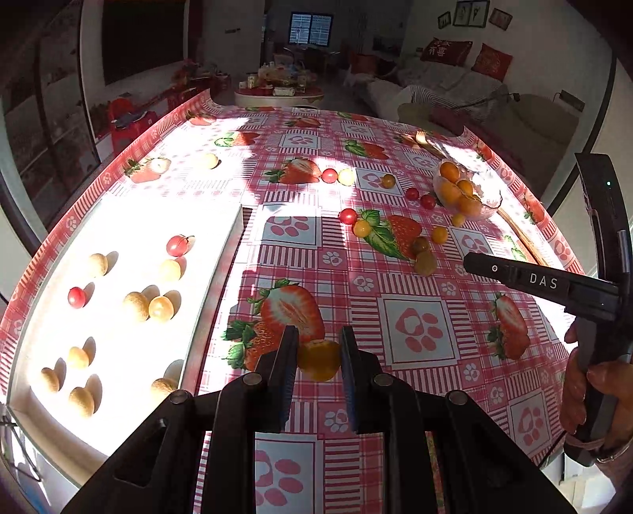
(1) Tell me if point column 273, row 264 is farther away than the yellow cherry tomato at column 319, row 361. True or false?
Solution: True.
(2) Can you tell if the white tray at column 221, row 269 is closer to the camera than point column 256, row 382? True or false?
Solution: False.
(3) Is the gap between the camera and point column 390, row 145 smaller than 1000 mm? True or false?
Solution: True.
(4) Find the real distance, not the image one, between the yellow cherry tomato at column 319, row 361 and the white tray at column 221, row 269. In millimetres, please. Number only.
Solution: 125
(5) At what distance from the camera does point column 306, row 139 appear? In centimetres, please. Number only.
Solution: 41.6
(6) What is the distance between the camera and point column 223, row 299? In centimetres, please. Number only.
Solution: 19.7
